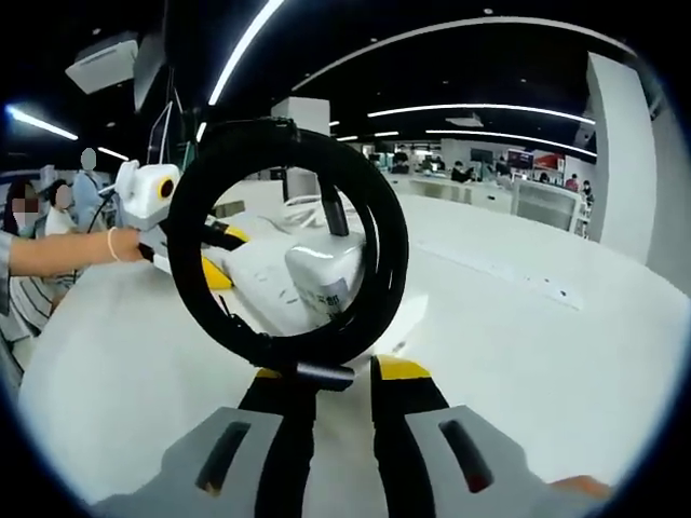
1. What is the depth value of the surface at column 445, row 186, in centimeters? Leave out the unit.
229.4
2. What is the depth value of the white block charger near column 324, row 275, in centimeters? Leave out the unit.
10.3
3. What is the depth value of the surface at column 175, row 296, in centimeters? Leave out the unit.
20.7
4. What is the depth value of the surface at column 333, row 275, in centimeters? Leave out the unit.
10.3
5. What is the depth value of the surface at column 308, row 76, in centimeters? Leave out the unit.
311.8
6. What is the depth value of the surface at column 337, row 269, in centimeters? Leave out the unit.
10.3
